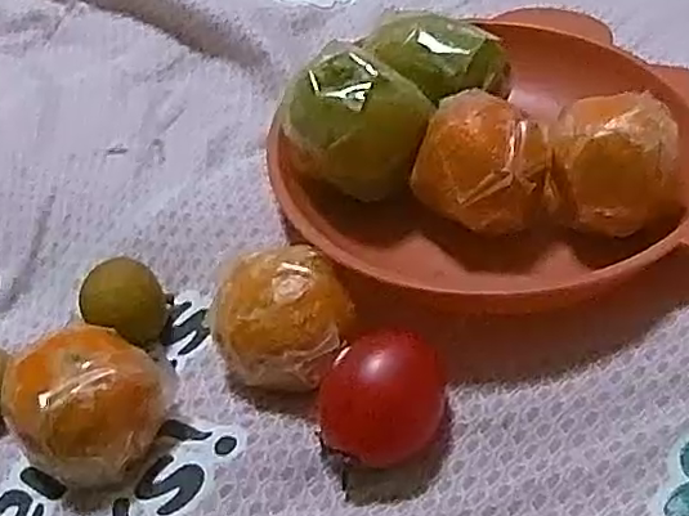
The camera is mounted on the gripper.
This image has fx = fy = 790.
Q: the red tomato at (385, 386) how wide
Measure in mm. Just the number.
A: 29
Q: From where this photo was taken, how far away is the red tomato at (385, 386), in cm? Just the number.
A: 17.8
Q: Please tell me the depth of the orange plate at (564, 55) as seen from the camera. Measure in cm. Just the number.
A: 27.5
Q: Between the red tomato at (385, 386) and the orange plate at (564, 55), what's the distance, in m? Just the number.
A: 0.160
